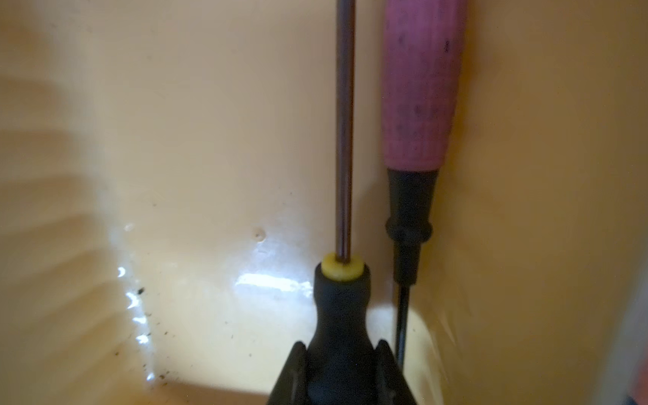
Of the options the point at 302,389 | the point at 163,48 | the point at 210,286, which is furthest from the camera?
the point at 210,286

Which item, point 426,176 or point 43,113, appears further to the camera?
point 43,113

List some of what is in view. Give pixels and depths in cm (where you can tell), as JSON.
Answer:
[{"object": "pink-handled screwdriver", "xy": [420, 82], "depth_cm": 6.9}, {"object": "black-handled screwdriver", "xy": [339, 329]}]

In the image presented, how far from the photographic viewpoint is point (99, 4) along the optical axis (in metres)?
0.09

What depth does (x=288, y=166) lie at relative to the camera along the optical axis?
0.10 meters

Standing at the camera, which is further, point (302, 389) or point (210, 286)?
point (210, 286)

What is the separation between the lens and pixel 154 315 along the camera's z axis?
0.13 metres

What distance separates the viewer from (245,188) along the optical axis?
101mm

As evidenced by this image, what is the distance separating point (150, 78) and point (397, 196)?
9.5 centimetres

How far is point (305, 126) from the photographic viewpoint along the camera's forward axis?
92mm

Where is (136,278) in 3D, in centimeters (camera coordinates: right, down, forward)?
(-8.7, 3.3, 12.1)

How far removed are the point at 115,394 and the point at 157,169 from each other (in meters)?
0.11

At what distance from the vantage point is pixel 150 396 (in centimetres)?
13.8

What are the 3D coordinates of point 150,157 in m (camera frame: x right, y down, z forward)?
(-0.068, -0.016, 0.103)

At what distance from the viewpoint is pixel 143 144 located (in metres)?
0.10

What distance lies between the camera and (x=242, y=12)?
8.5cm

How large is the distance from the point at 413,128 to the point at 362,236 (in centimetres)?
4.5

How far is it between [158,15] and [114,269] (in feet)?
0.33
